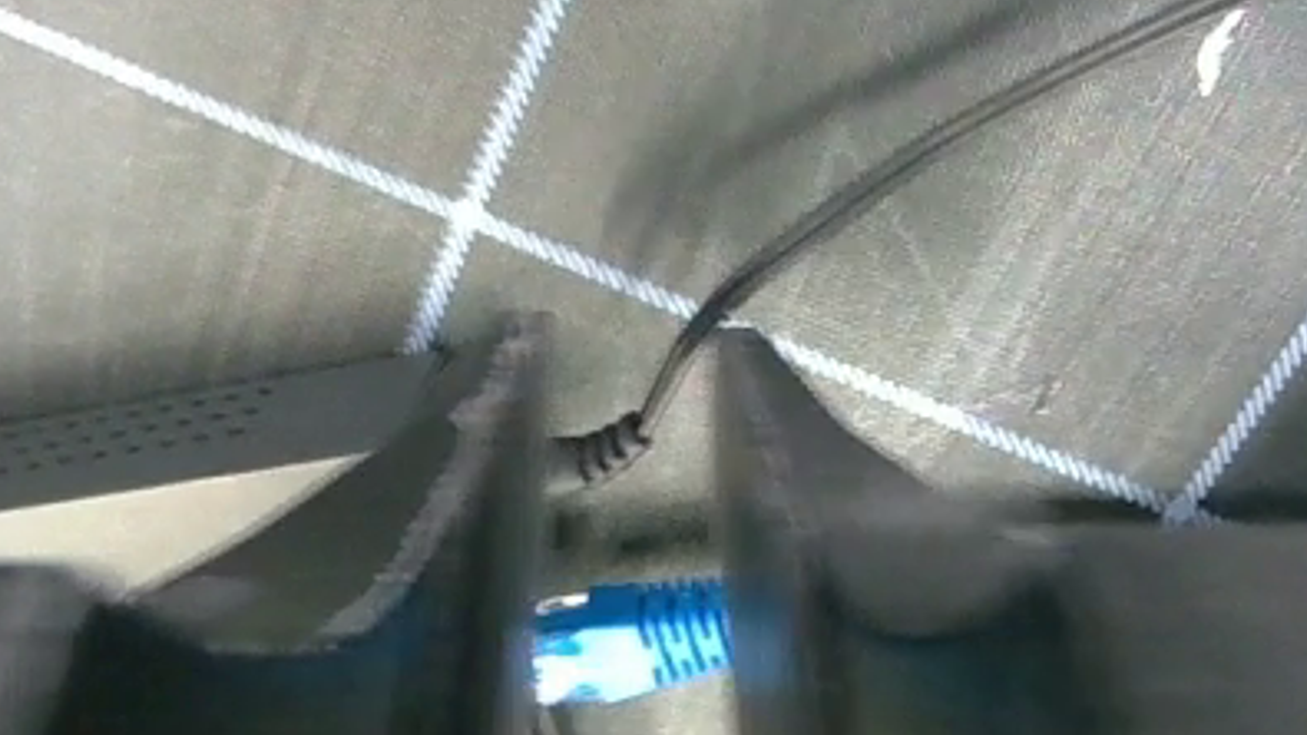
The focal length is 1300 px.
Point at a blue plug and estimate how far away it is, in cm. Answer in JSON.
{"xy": [640, 643], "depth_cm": 17.1}
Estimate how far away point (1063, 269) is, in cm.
16.4
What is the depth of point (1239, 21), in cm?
15.1
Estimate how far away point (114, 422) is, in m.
0.18
